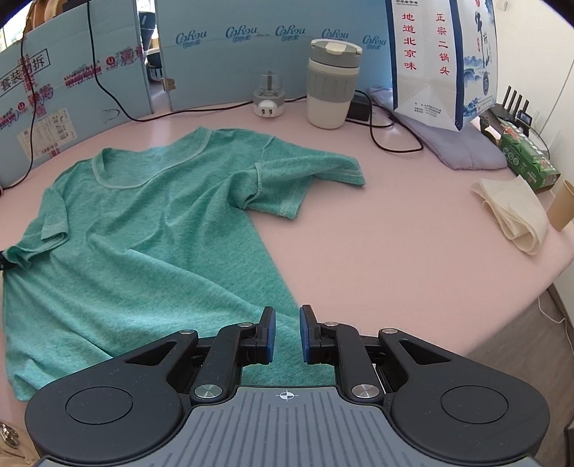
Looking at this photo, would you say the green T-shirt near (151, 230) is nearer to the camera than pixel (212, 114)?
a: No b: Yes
b
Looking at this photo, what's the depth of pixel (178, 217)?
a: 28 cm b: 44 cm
a
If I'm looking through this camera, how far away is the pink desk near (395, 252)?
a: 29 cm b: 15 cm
a
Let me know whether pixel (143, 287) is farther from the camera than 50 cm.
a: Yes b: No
b
